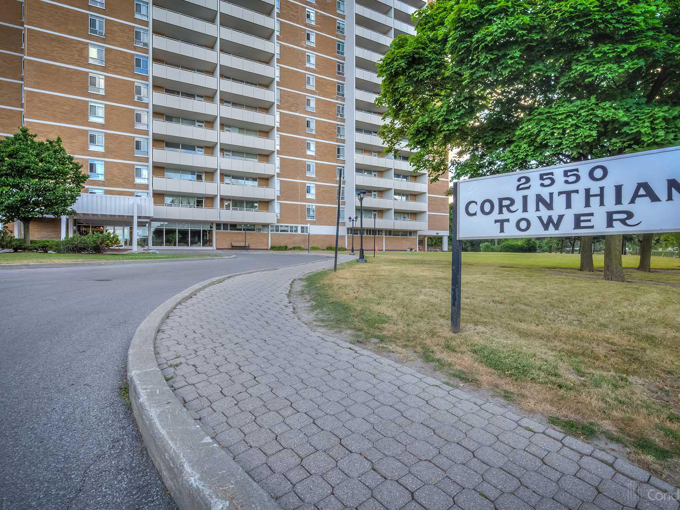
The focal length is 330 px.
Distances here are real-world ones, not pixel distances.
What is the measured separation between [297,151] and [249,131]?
6.09 metres

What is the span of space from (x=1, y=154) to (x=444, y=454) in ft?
89.5

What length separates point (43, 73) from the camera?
93.0 ft

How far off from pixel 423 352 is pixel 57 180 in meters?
25.7

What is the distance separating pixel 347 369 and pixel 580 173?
3.59 meters

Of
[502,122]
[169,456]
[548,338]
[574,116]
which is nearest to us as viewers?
[169,456]

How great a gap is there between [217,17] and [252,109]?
940cm

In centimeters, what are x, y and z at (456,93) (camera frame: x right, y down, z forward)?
(404, -561, 1127)

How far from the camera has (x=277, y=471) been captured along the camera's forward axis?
74.8 inches

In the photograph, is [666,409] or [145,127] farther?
[145,127]

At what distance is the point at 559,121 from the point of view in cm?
911

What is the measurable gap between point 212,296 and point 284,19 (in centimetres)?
4488

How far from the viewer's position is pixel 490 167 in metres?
12.8

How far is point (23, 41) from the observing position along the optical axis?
31.4m

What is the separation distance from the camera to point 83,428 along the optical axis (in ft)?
8.01

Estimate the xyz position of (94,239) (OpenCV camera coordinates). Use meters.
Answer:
(-14.36, -0.92, 19.02)

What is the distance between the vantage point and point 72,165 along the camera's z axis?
21.9 meters

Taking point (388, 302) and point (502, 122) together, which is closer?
point (388, 302)

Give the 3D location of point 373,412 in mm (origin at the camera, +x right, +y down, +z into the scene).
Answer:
(263, 1239, 2562)

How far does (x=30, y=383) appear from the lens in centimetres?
312

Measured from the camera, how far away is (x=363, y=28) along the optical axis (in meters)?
44.8

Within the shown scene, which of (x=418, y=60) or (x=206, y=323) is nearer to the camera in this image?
(x=206, y=323)

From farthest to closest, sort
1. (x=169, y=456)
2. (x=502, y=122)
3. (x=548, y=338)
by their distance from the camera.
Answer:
(x=502, y=122) → (x=548, y=338) → (x=169, y=456)
